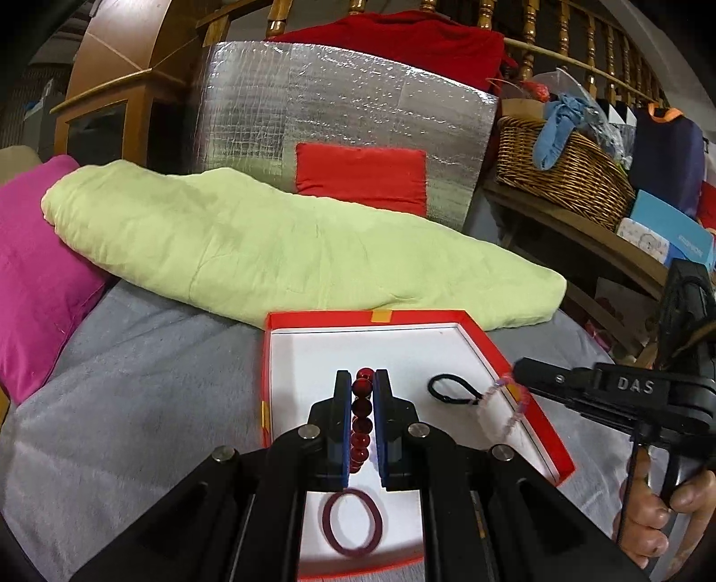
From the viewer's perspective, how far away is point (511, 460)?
2.41 inches

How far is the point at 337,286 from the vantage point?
333mm

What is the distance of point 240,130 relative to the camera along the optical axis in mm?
674

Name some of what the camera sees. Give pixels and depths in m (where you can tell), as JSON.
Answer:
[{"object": "red bead bracelet", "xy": [361, 412]}, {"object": "red box", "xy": [475, 349], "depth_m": 0.341}, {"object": "black hair tie", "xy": [452, 388]}, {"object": "maroon band", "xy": [354, 522]}]

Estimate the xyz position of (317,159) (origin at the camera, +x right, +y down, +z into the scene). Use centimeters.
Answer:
(-12.1, -44.2, 73.1)

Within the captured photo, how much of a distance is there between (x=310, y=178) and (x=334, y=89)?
308mm

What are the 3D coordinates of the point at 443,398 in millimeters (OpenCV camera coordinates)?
(87, 93, 260)

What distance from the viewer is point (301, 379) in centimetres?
26.2

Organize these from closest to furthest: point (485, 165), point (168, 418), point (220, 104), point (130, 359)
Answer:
1. point (168, 418)
2. point (130, 359)
3. point (220, 104)
4. point (485, 165)

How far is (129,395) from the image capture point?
0.618ft

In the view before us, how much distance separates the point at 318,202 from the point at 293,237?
0.284 metres

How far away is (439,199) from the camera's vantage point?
0.889 metres

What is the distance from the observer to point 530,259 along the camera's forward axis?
0.931 m

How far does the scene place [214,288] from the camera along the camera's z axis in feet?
0.892

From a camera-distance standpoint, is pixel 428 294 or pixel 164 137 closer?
pixel 428 294

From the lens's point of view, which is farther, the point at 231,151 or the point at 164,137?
the point at 231,151

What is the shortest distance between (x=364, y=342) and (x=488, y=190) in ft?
2.887

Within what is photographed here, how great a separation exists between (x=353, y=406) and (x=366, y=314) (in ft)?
0.718
